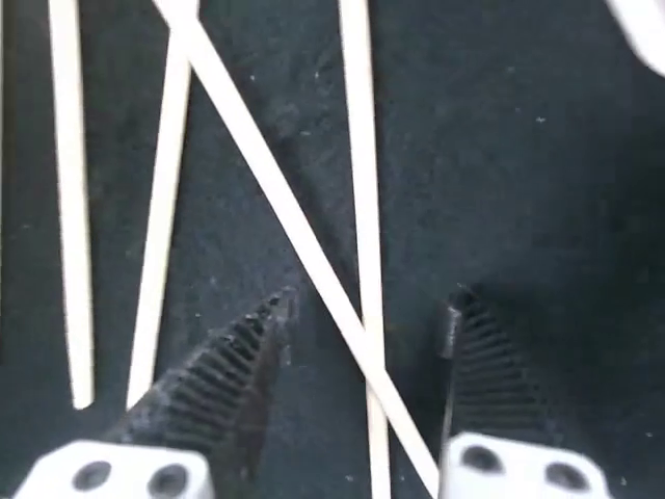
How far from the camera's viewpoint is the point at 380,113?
0.119 m

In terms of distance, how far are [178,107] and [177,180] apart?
19mm

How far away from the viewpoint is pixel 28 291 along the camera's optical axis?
134 millimetres

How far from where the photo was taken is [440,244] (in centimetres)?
12.9

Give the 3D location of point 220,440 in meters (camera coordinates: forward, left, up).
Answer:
(0.084, 0.019, -0.035)

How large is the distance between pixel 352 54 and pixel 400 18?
0.55 inches

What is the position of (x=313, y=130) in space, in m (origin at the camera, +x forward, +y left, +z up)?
(0.121, 0.003, 0.029)

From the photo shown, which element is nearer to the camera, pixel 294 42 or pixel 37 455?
pixel 294 42

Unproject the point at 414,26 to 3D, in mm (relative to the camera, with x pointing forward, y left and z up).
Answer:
(114, -21, 52)

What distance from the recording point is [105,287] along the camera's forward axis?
0.134 metres

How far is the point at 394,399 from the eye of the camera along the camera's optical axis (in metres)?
0.141

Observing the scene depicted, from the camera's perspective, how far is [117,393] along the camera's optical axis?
5.65 inches

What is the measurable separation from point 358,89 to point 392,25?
1.7cm

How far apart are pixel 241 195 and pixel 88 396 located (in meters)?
0.079

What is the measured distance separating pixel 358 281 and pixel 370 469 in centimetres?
6.3

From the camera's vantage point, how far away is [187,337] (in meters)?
0.138

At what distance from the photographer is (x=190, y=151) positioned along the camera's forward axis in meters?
0.123

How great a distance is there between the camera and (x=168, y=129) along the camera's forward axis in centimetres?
12.0
